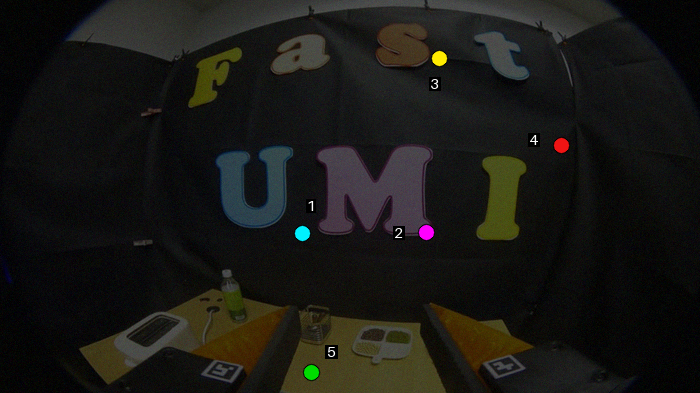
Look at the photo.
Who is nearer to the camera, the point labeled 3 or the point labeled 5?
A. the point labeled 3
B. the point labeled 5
B.
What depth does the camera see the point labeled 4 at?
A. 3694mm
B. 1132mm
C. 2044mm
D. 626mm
D.
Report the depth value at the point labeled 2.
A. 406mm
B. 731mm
B.
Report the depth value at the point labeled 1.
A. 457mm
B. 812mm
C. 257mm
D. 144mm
B.
